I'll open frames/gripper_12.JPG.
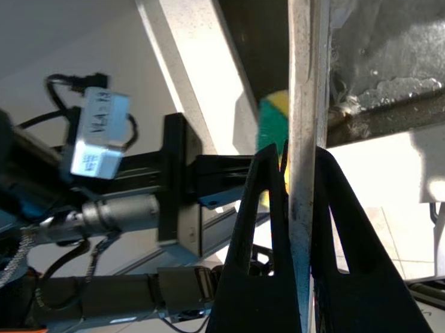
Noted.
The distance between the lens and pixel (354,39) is 74.0cm.
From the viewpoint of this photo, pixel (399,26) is 65.8cm away.
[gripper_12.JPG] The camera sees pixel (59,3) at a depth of 83.8cm.
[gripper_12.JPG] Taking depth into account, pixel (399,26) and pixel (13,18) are 73.2cm apart.
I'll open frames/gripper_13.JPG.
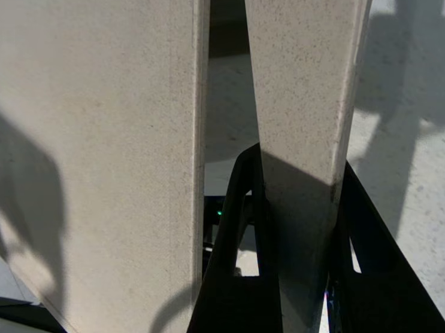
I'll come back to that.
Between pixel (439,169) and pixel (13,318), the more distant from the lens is pixel (13,318).
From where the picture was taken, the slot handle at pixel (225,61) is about 24.5cm away.
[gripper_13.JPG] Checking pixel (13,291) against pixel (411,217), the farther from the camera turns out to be pixel (13,291).
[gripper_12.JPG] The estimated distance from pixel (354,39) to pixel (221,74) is 26.9cm.
